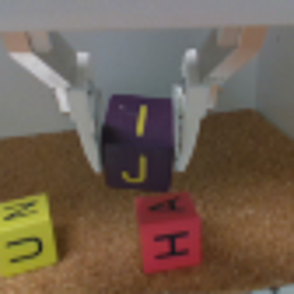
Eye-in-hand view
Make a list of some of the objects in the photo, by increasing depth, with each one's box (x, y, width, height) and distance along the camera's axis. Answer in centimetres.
- red letter block: [136, 192, 64, 81], 20.7 cm
- yellow letter block: [0, 196, 56, 80], 21.8 cm

